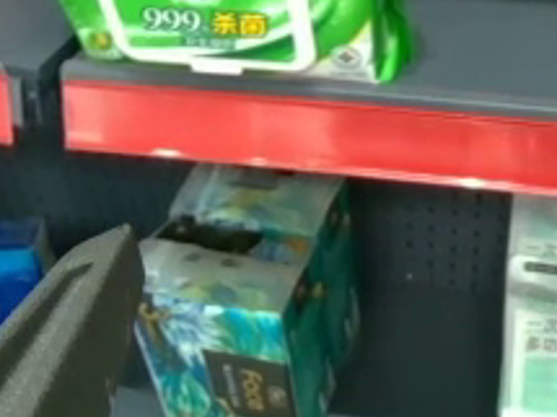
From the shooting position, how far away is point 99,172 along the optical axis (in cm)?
92.0

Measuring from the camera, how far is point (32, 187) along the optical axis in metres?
0.96

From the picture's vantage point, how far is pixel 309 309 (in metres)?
0.69

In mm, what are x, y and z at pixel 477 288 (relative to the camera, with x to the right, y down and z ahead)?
(214, 86, 895)

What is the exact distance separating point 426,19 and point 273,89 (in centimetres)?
12.2

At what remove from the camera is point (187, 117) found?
1.657 ft

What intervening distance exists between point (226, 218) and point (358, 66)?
0.874 feet

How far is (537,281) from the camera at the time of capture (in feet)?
2.41

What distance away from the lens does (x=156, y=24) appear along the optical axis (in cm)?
48.3

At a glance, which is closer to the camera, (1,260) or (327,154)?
(327,154)

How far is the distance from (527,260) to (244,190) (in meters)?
0.26

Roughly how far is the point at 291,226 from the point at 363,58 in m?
0.25

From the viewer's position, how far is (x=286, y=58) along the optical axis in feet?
1.57

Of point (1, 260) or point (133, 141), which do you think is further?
point (1, 260)

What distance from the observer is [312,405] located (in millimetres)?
724

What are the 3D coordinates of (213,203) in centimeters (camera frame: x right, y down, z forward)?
(-5.0, -0.3, 73.1)

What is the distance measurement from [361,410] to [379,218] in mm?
207

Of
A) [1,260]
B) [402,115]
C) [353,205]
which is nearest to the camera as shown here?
[402,115]

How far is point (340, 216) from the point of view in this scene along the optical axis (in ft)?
2.53

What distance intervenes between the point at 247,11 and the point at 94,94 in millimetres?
111

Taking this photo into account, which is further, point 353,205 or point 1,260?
point 353,205

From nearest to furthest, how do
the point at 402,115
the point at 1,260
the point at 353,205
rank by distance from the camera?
1. the point at 402,115
2. the point at 1,260
3. the point at 353,205

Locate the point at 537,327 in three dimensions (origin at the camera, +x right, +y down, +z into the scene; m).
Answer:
(0.221, 0.101, 0.704)
